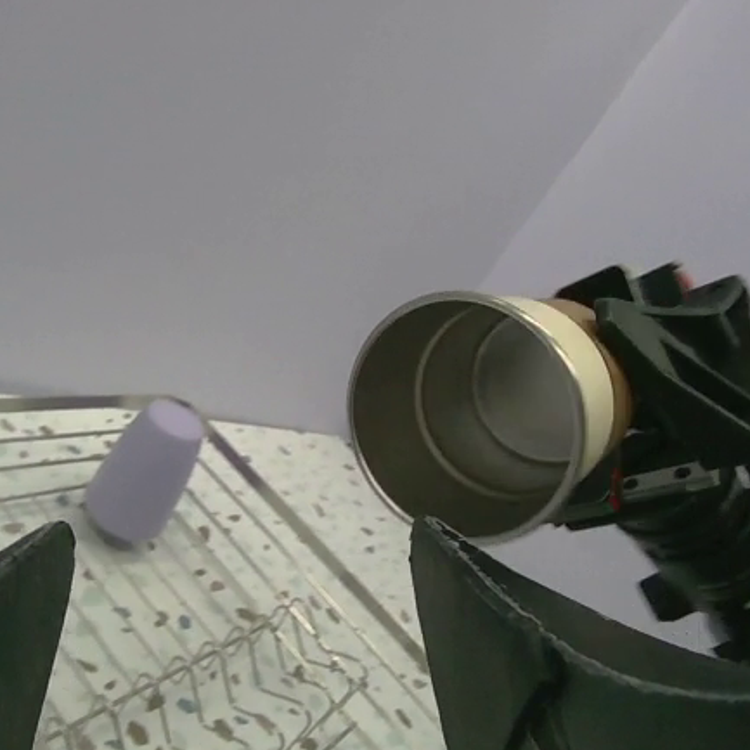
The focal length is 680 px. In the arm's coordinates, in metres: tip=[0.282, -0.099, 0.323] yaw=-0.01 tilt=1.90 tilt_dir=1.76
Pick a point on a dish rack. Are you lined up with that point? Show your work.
Dish rack: at (238, 685)
Spot straight below the gripper: below the picture
Error right in the picture ≈ 0.154 m
Error up in the picture ≈ 0.273 m
Picture right, in the arm's axes = (cos(yaw), sin(yaw)) = (cos(-0.01), sin(-0.01)) = (1.000, -0.010)
Picture up, in the arm's axes = (-sin(yaw), cos(yaw)) = (0.010, 1.000)
Move = error right · picture right + error up · picture up = 0.154 · (1.000, -0.010) + 0.273 · (0.010, 1.000) = (0.157, 0.271) m
Target = tip + move = (0.282, -0.099) + (0.157, 0.271) = (0.439, 0.172) m
Length of the move = √(0.157² + 0.271²) = 0.313 m
Lined up (within 0.02 m)? 0.313 ≥ 0.02, so no
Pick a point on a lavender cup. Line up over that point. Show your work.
Lavender cup: at (141, 480)
Spot straight below the gripper: below the picture
Error right in the picture ≈ 0.013 m
Error up in the picture ≈ 0.349 m
Picture right, in the arm's axes = (cos(yaw), sin(yaw)) = (cos(-0.01), sin(-0.01)) = (1.000, -0.010)
Picture up, in the arm's axes = (-sin(yaw), cos(yaw)) = (0.010, 1.000)
Move = error right · picture right + error up · picture up = 0.013 · (1.000, -0.010) + 0.349 · (0.010, 1.000) = (0.016, 0.349) m
Target = tip + move = (0.282, -0.099) + (0.016, 0.349) = (0.298, 0.250) m
Length of the move = √(0.016² + 0.349²) = 0.349 m
Lined up already (within 0.02 m)? 0.349 ≥ 0.02, so no
